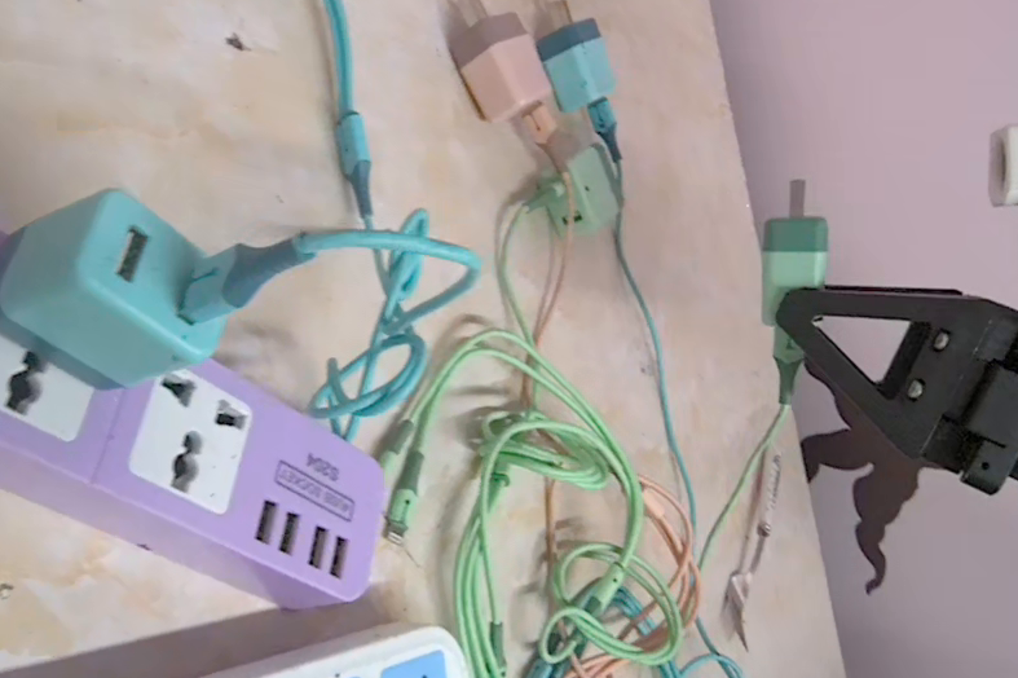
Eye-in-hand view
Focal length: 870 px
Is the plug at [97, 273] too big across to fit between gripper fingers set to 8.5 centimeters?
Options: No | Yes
No
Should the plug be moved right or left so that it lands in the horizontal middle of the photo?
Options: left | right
right
